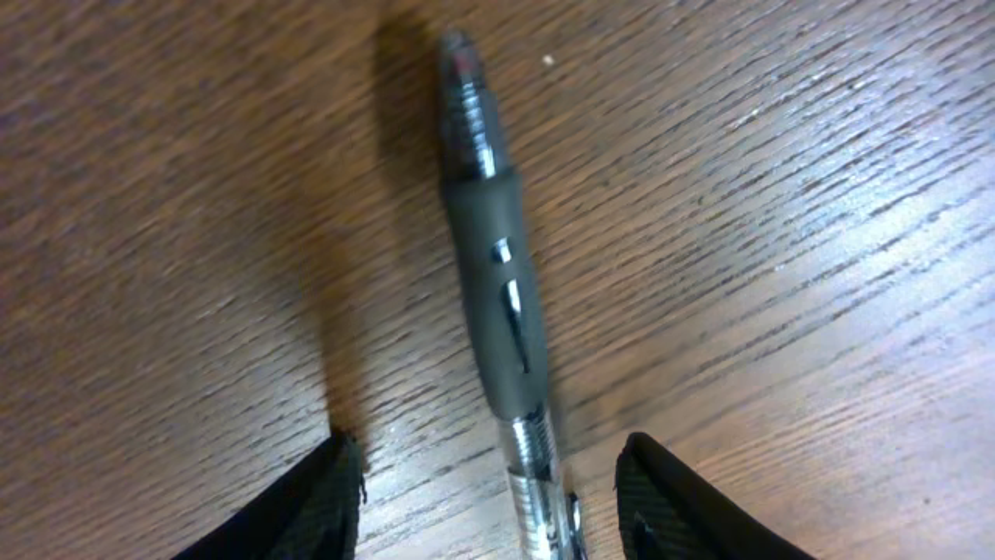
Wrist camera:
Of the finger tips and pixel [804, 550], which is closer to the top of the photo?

The finger tips

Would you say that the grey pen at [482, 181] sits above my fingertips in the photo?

Yes

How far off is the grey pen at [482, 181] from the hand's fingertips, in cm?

Approximately 5 centimetres

